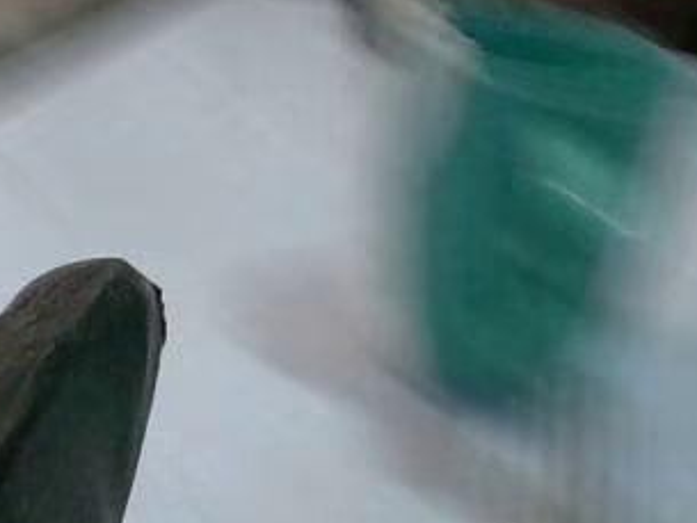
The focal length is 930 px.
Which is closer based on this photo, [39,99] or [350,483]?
[350,483]

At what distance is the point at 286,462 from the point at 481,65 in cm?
10.3

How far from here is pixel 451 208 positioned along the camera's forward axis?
0.229 meters

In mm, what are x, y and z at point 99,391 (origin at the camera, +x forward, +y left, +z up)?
(82, 22, -11)

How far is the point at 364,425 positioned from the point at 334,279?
0.246 feet

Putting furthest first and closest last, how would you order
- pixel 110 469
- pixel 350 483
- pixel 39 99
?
pixel 39 99
pixel 350 483
pixel 110 469

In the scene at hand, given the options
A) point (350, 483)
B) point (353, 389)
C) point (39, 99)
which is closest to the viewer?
point (350, 483)

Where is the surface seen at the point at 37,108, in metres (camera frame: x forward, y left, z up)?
(0.403, 0.135, 0.067)

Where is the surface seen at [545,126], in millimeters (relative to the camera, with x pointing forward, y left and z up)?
(203, -43, 30)

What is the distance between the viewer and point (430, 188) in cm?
23.3

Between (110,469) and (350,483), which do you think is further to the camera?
(350,483)

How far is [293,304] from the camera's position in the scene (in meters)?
0.284

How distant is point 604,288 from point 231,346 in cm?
10.7

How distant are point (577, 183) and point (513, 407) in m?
0.075

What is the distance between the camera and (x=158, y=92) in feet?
1.461

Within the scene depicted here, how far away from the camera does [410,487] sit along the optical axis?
0.218m

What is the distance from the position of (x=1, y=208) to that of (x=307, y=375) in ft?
0.433

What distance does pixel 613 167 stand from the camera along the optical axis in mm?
195

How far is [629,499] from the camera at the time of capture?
22.5cm

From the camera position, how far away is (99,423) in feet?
0.268

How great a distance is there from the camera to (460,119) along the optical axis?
8.66 inches

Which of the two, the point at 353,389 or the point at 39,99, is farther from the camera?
the point at 39,99
